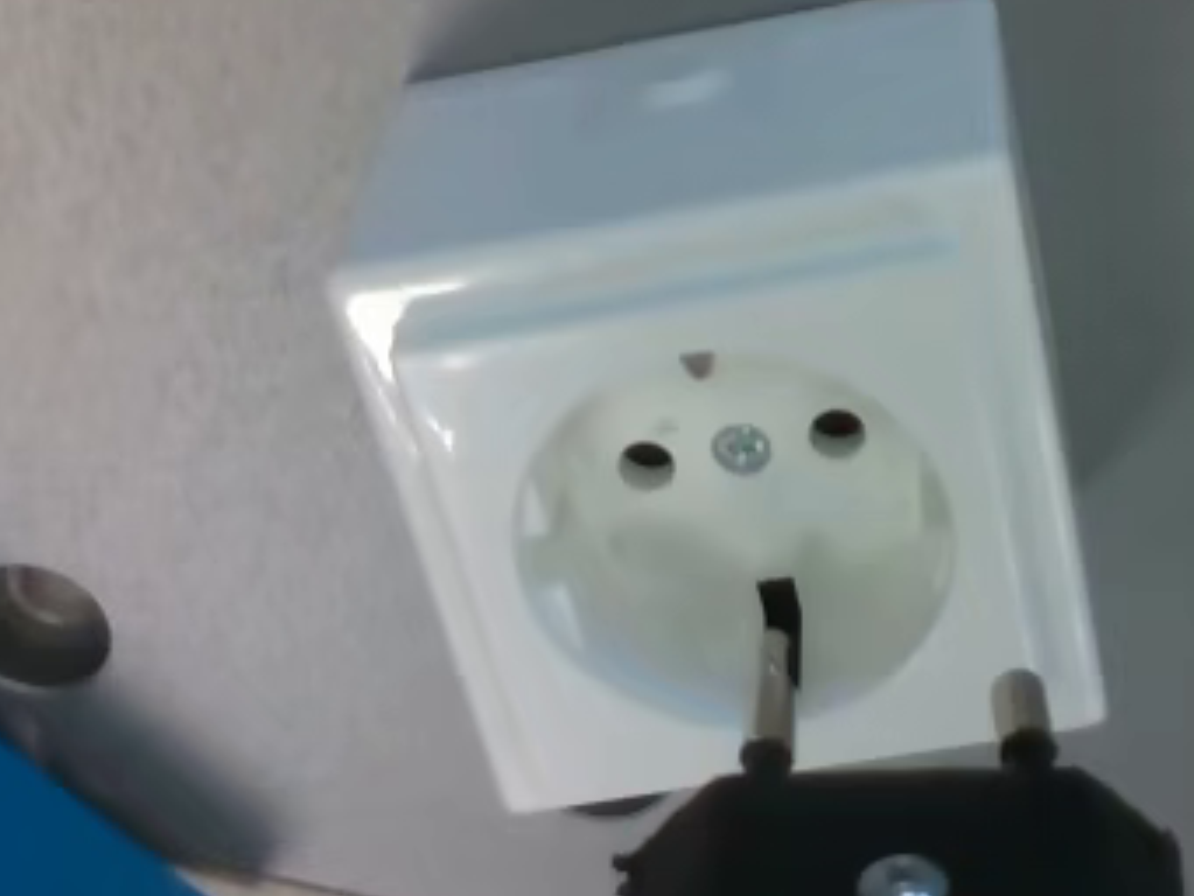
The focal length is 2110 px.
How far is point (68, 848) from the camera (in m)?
0.255
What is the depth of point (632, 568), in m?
0.206
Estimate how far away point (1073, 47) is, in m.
0.220
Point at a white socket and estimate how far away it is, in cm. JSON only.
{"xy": [688, 306], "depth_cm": 18.1}
